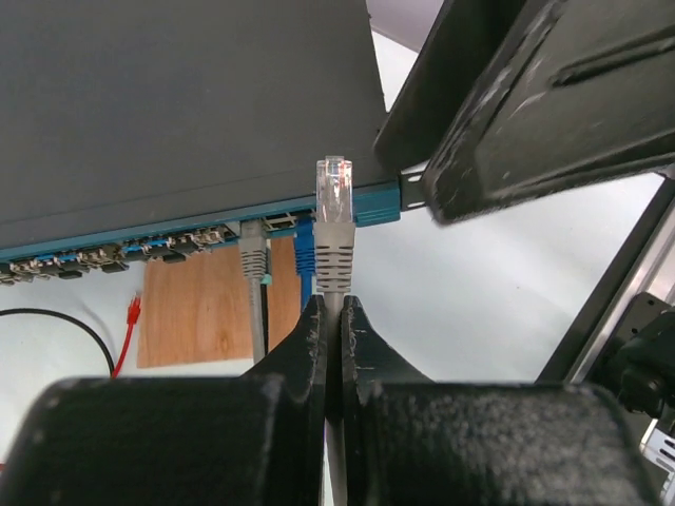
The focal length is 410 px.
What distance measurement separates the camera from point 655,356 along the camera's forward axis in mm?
338

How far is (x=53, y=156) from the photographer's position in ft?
0.806

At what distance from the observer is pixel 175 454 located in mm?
31

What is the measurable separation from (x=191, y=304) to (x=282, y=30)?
372 millimetres

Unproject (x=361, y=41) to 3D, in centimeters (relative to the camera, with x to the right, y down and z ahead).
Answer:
(1.2, -12.7, 24.2)

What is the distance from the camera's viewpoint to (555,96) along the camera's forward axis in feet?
0.280

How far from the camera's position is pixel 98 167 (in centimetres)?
23.9

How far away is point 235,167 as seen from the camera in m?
0.226

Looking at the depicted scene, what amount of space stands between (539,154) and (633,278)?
0.504 m

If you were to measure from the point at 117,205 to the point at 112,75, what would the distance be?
0.095m

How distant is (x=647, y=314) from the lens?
46.4 centimetres

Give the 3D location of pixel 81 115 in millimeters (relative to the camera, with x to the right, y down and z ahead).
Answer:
(-161, -87, 253)

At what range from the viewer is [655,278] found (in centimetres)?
48.4

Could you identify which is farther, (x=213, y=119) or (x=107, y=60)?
(x=107, y=60)

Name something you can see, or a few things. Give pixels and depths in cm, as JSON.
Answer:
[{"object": "blue plug", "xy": [303, 255], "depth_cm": 22.8}, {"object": "brown wooden board", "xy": [200, 306], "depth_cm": 52.3}, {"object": "grey plug", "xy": [250, 253], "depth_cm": 22.3}]

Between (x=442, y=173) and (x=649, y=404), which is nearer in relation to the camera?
(x=442, y=173)

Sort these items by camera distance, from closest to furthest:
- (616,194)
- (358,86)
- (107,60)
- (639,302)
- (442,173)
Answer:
(442,173), (358,86), (107,60), (639,302), (616,194)

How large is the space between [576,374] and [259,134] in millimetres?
434
